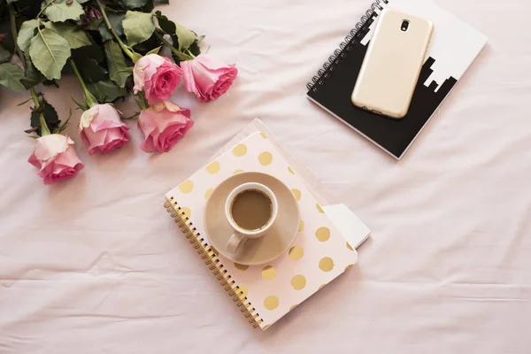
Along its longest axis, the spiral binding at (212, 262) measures 0.202 m.
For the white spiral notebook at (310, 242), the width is 0.180 m.
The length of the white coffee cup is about 0.093 m.
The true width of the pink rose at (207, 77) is 0.061 m.
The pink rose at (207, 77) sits 0.961 m from the camera.
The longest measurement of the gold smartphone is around 0.144 m.
